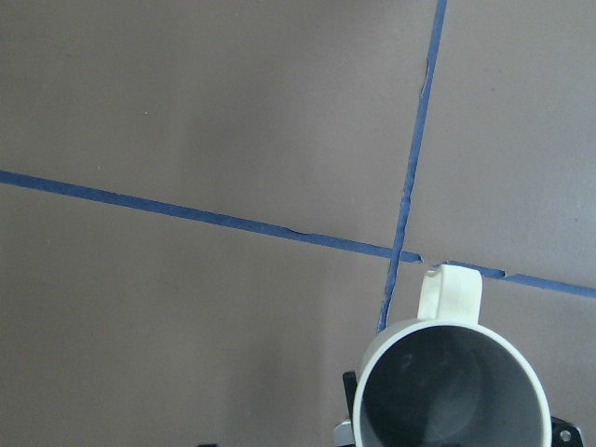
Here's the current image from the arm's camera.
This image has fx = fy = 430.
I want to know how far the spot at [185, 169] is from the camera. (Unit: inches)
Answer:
15 inches.
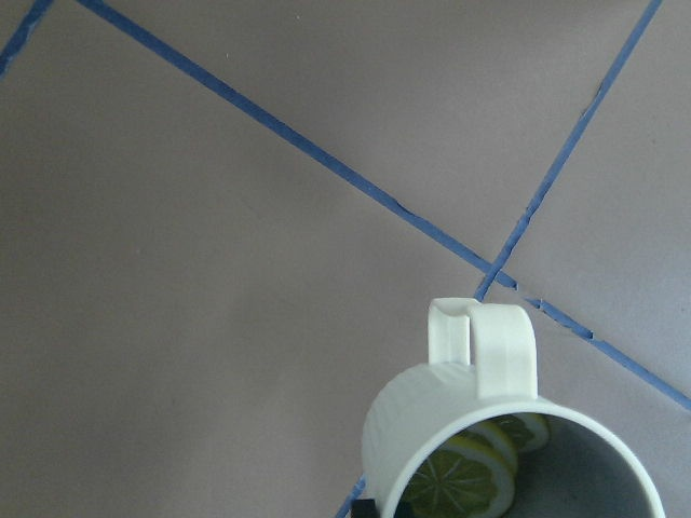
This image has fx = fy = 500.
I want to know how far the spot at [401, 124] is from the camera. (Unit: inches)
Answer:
16 inches.
